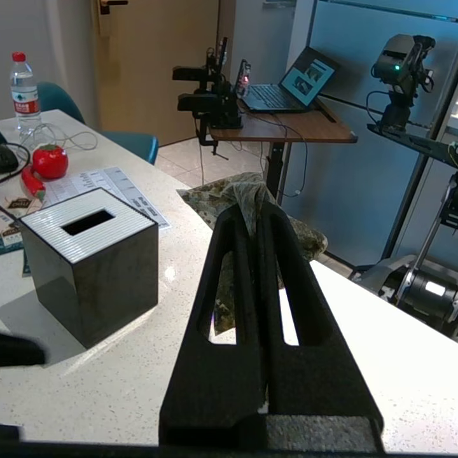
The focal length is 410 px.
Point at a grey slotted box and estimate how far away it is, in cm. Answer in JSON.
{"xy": [90, 237], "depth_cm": 53.6}
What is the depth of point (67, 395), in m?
0.506
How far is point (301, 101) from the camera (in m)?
1.539
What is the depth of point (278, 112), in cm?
151.6
